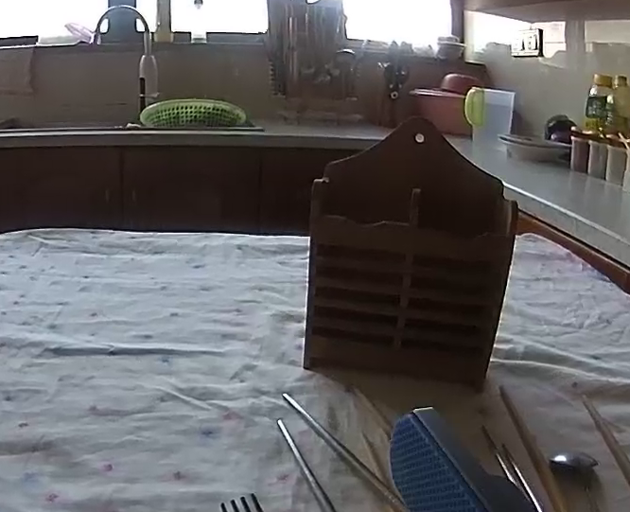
Operator: Of the surface at (x=306, y=480) and the surface at (x=625, y=426), which is a longer way from the camera? Format: JSON
Robot: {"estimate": "surface at (x=625, y=426)"}
Operator: Is the surface at (x=126, y=421) nearer the camera than the surface at (x=341, y=69), or is it the reverse? Format: JSON
Robot: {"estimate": "surface at (x=126, y=421)"}
Operator: Quick one: the surface at (x=293, y=372) nearer the lens than the surface at (x=16, y=375)? Format: JSON
Robot: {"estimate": false}
Operator: Report the depth value at the surface at (x=181, y=27). Answer in cm. Format: JSON
Robot: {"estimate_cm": 213.9}
Operator: How distant is the surface at (x=126, y=421) from the surface at (x=293, y=372)? Answer in cm. Format: JSON
Robot: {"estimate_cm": 14.4}
Operator: How far off is the surface at (x=306, y=480) from the surface at (x=341, y=69)? Answer in cm. Format: JSON
Robot: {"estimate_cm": 182.2}
